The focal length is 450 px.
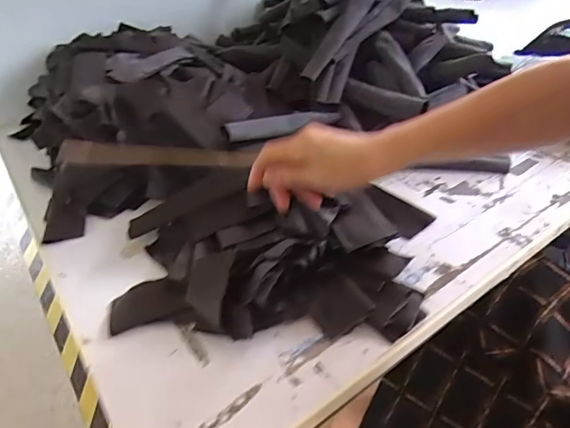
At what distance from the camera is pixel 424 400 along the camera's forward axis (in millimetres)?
556

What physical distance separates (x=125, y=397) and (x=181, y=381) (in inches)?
1.90

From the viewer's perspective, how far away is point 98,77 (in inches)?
30.72

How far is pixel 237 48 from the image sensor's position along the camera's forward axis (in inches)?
36.14

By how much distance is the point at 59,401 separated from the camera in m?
1.328

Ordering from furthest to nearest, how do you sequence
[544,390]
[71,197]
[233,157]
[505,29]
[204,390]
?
1. [505,29]
2. [71,197]
3. [544,390]
4. [233,157]
5. [204,390]

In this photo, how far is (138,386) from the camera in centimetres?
39.2

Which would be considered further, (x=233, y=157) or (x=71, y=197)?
(x=71, y=197)

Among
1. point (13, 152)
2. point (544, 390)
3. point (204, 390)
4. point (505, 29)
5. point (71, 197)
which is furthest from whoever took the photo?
point (505, 29)

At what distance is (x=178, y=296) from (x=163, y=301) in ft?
0.056

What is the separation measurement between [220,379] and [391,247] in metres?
0.230

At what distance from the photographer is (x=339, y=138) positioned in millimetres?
435

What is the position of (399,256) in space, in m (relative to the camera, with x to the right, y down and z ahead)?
(0.123, 0.046, 0.478)

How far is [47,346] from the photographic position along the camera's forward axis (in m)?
1.487

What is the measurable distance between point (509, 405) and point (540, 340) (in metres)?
0.085

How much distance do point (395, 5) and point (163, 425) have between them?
0.708 m

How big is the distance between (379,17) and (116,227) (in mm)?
535

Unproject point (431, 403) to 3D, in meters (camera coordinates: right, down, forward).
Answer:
(0.181, 0.233, 0.549)

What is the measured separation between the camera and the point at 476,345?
1.804 feet

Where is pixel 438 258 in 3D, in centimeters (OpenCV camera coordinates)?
(16.4, 4.8, 47.8)

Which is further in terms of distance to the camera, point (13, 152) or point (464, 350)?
point (13, 152)

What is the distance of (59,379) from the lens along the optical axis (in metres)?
1.395

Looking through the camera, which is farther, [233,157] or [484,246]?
[484,246]
